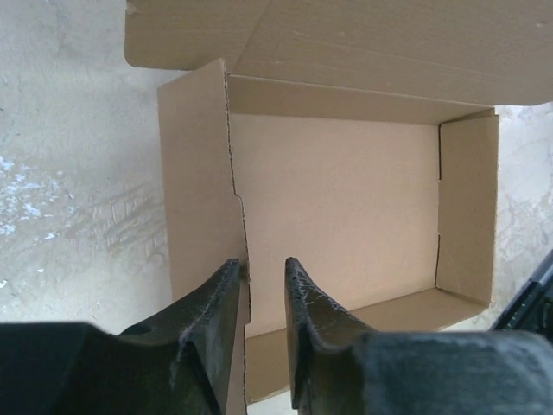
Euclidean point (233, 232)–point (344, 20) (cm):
10
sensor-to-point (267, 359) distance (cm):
25
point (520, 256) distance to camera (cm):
50
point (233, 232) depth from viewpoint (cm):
15
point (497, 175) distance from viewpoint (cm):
32
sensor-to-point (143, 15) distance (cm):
12
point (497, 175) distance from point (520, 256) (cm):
26
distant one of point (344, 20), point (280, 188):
point (280, 188)
